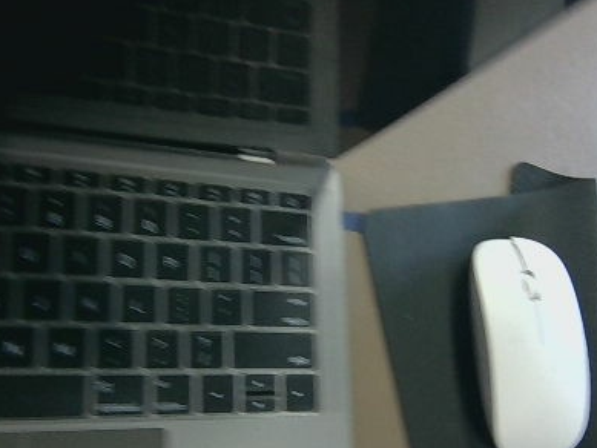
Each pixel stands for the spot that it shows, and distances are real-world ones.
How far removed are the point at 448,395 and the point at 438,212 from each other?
0.094m

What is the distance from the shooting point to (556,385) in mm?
345

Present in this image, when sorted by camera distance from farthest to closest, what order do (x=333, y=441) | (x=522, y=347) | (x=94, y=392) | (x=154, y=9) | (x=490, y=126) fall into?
1. (x=490, y=126)
2. (x=522, y=347)
3. (x=333, y=441)
4. (x=94, y=392)
5. (x=154, y=9)

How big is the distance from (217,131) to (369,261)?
103mm

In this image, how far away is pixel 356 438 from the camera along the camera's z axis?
0.330 metres

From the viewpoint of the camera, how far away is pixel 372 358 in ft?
1.125

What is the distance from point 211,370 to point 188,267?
46 millimetres

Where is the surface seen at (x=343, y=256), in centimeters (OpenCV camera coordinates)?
(2.2, 1.6, 34.6)

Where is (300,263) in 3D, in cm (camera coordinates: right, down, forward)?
(0.1, 1.8, 33.1)

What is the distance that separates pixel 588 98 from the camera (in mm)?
439

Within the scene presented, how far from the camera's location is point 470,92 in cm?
40.5

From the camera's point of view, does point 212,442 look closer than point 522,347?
Yes

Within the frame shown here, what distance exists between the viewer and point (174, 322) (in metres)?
0.304

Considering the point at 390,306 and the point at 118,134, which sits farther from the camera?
the point at 390,306

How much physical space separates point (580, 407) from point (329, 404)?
130 mm

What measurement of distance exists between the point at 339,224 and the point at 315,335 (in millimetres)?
55

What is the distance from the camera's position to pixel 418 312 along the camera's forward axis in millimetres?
356

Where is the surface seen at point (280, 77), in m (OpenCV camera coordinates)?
(-0.006, -0.050, 0.247)

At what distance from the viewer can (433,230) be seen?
370 mm

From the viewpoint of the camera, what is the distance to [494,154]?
401 mm

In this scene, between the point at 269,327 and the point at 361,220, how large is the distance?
0.076 meters

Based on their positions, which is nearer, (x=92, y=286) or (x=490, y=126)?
(x=92, y=286)

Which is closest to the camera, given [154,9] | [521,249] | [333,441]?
[154,9]
